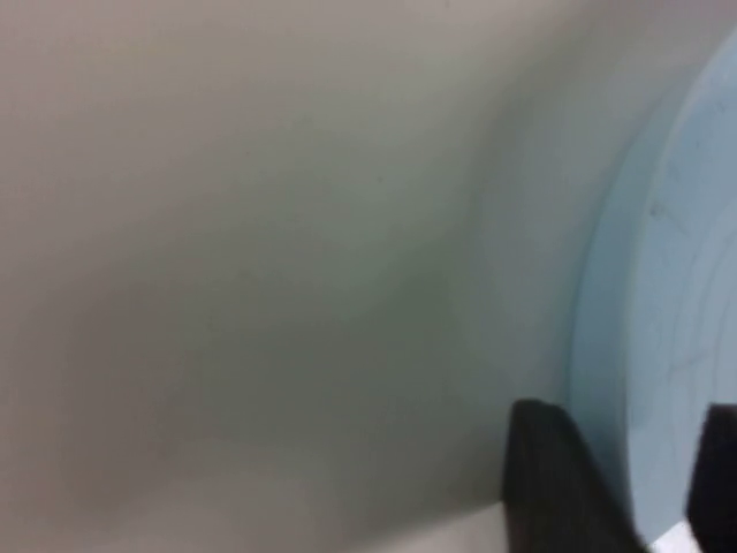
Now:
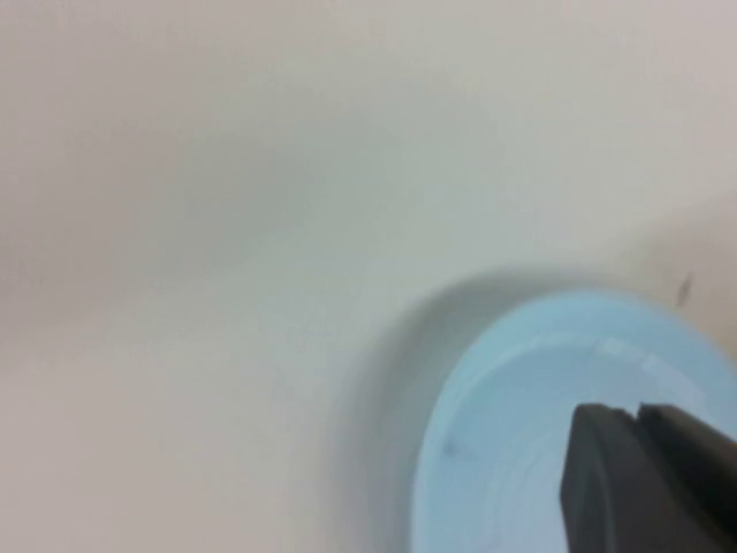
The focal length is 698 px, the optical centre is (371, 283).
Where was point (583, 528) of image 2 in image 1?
on the gripper
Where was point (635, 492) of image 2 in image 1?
on the gripper
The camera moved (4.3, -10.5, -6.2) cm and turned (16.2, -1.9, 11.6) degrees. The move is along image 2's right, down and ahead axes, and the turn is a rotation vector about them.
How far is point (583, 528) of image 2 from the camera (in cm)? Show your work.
Same point in image 1: it moves with the camera, so can't triangulate
Estimated depth ~ 10.6 cm
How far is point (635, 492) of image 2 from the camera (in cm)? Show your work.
Same point in image 1: it moves with the camera, so can't triangulate
Estimated depth ~ 8.6 cm
